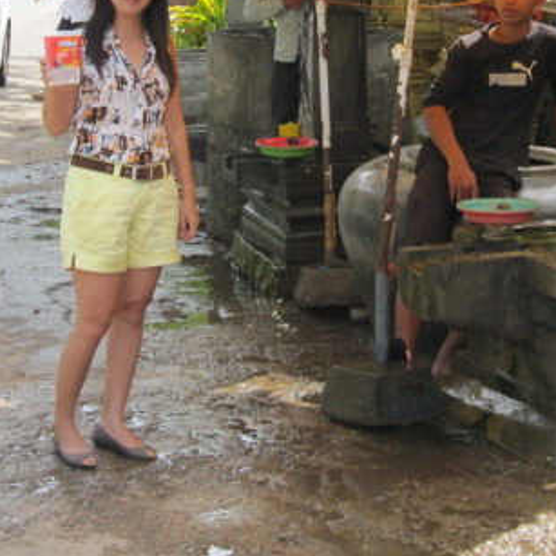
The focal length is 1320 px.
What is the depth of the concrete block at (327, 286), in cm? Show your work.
Edge pixels: (292, 295), (360, 295)
Physical span ≈ 33.9 cm
Span in pixels = 360 − 292 = 68 px
Distance from the camera = focal length × physical span ÷ span in pixels = 1320 × 33.9 ÷ 68 = 658.1 cm
